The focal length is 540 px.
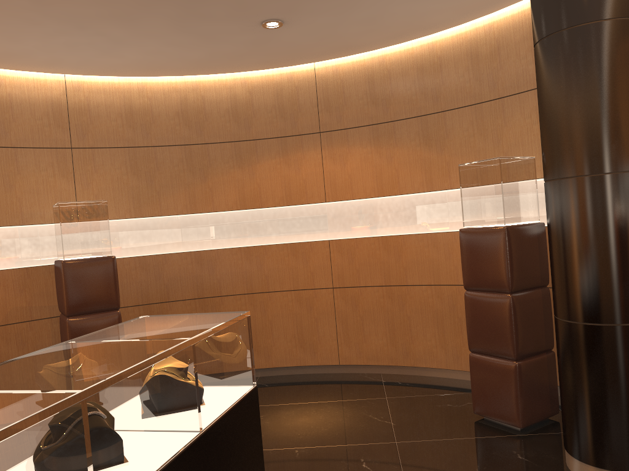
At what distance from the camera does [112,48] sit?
475cm

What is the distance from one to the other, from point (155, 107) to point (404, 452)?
421cm

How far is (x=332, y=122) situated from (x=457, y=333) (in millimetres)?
2496

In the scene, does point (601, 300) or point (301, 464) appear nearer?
point (601, 300)

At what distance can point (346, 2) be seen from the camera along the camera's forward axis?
13.8ft

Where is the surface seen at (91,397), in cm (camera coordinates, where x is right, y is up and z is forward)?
(-62, -45, 152)

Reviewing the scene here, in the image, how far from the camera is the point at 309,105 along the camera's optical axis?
5.80 meters

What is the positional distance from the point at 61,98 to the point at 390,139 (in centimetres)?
332

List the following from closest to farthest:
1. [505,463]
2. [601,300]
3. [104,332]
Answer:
1. [104,332]
2. [601,300]
3. [505,463]

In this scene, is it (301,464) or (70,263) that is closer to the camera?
(301,464)

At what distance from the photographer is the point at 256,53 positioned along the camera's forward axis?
205 inches

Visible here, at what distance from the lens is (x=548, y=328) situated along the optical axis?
407 centimetres

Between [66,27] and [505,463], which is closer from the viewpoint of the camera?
[505,463]

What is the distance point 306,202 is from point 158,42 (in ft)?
7.08

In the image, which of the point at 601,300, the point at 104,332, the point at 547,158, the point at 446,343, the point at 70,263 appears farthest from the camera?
the point at 446,343

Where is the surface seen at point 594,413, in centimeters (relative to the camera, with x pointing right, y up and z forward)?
(159, -102, 310)

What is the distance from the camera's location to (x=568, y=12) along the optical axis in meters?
3.04

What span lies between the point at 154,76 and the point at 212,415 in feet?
14.4

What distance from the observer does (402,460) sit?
12.0 ft

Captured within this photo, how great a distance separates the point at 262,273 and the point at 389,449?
2.61 meters

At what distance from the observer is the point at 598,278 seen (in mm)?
3037

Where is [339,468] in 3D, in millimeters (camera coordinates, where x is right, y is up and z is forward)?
(165, -1546, 3612)

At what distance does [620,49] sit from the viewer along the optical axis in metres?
2.96
